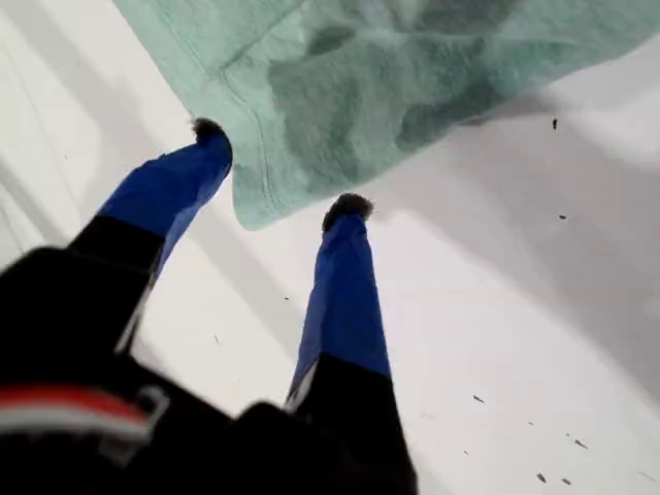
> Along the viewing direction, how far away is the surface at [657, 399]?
The camera is 16.7 centimetres from the surface at [657, 399].
